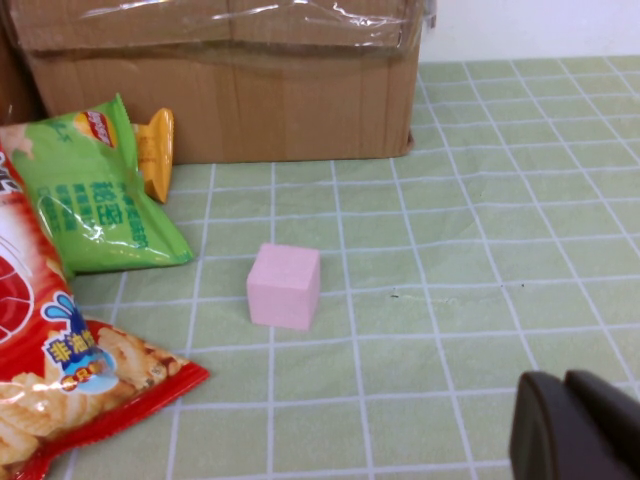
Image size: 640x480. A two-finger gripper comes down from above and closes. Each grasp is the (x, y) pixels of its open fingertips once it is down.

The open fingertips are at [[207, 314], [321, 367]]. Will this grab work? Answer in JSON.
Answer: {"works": false, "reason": "slips"}

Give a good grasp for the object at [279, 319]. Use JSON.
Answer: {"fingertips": [[238, 290], [331, 305]]}

